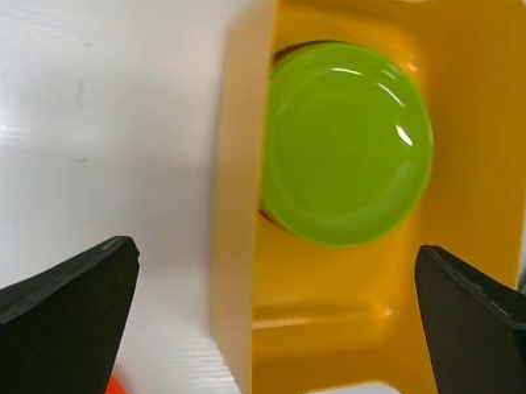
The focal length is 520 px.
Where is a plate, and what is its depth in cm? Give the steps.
Pixel: (347, 142)
Endpoints: (340, 246), (356, 45)
Span in pixels = sqrt((356 - 340)^2 + (246 - 45)^2) = 202 px
True span ≈ 14.9 cm
Depth = focal length * true span / span in pixels = 520 * 14.9 / 202 = 38.4 cm
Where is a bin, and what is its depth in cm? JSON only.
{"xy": [472, 136], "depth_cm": 41.0}
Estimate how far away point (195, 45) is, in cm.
37.0
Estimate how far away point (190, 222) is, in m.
0.383
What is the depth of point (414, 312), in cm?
45.2
